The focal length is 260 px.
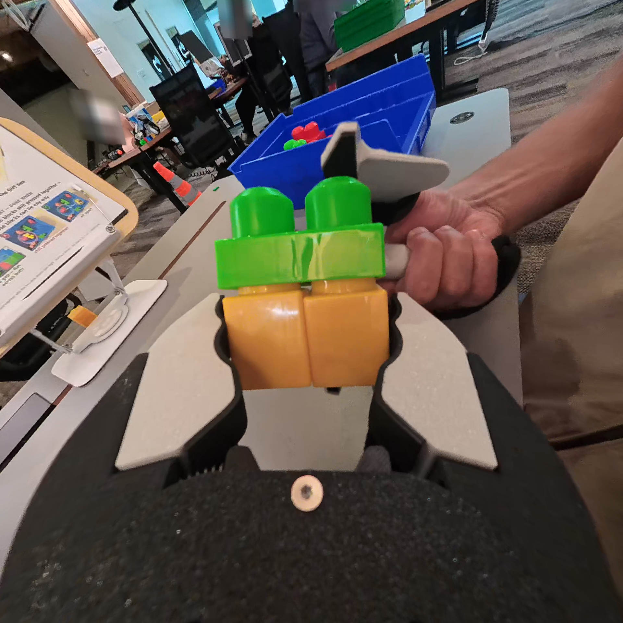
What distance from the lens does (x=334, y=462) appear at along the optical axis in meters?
0.200

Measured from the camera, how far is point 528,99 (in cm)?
168.3

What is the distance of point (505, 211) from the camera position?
0.214m

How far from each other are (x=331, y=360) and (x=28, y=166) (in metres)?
0.552

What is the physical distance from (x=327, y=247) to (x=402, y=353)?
0.149ft

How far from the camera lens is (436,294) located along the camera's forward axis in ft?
0.560

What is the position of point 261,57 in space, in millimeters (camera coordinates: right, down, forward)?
(-534, -2688, 2764)

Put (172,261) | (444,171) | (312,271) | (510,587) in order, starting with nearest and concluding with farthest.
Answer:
1. (510,587)
2. (312,271)
3. (444,171)
4. (172,261)

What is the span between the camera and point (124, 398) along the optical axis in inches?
2.81

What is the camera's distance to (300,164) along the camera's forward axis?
0.388 meters

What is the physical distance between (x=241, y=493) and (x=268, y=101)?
4.144 metres

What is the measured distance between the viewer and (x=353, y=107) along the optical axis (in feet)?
1.557

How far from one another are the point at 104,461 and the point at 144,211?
5.179m

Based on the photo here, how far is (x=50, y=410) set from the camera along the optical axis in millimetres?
419

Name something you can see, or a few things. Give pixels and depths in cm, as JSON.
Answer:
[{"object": "grey table", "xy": [472, 135], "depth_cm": 39.1}]

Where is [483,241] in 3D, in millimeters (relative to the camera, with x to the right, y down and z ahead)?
(108, -44, 164)

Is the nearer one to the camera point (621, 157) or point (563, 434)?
point (621, 157)

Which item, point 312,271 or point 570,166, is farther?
point 570,166
